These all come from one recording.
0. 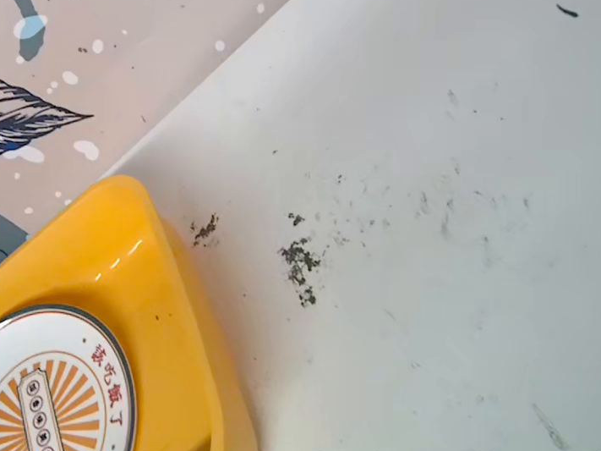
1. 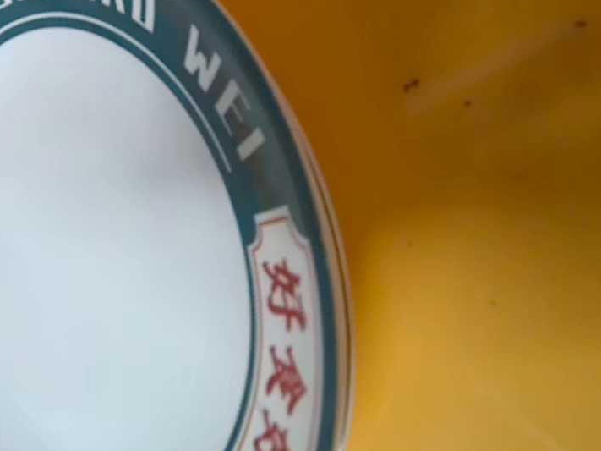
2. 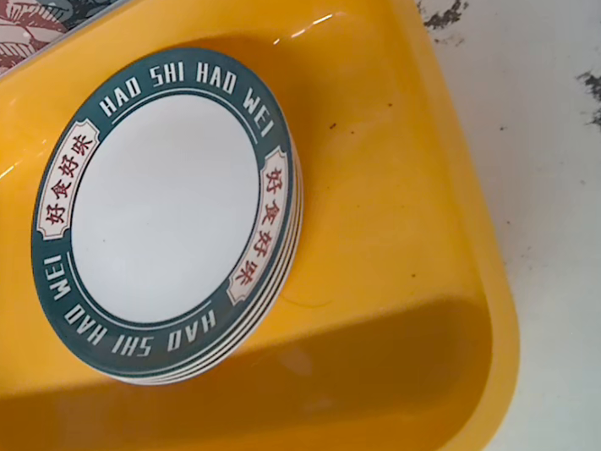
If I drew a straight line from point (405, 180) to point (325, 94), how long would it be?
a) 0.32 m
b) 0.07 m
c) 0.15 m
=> b
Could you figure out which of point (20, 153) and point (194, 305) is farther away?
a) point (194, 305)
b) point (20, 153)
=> b
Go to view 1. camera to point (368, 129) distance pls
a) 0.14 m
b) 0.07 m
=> a
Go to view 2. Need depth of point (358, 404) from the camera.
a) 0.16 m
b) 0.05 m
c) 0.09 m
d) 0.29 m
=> d
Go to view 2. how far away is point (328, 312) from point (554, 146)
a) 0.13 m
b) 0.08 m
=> a
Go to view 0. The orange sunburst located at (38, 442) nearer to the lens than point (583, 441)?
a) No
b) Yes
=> a
